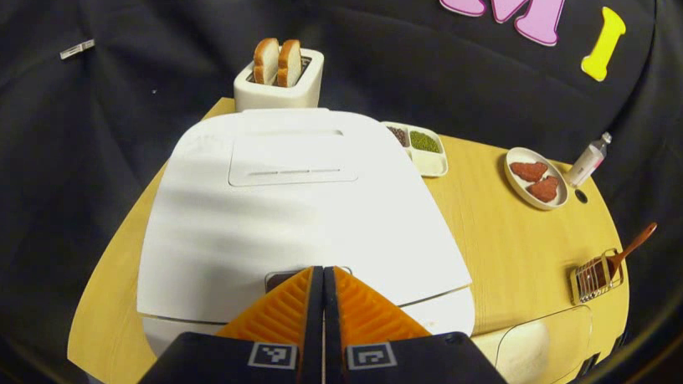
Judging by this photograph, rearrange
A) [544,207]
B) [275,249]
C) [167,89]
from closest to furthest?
1. [275,249]
2. [544,207]
3. [167,89]

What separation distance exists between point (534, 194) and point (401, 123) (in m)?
0.408

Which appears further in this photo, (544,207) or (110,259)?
(544,207)

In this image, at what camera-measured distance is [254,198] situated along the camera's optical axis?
22.2cm

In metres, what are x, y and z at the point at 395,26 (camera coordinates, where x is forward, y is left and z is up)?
(0.472, -0.129, 0.404)

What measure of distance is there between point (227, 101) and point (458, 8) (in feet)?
2.074

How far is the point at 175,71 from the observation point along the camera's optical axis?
1.708ft

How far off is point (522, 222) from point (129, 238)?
0.729m

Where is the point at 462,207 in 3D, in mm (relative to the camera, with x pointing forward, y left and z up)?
(483, -234, -39)

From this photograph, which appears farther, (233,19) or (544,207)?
(544,207)

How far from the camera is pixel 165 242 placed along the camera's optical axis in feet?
0.582

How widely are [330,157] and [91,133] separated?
2.426 ft

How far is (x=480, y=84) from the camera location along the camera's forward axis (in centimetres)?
56.2

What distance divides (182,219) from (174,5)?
58.3 cm

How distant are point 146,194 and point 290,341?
1.453 feet

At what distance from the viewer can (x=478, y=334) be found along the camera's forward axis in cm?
30.6

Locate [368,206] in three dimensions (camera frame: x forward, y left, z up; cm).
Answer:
(22.8, -2.3, -1.4)

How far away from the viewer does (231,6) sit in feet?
1.337

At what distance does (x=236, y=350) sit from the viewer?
2.85 inches

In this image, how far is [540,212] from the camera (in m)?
0.498

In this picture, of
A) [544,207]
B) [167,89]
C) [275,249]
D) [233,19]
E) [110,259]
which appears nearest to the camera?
[275,249]

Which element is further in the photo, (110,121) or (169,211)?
(110,121)

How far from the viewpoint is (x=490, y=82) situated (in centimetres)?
55.0
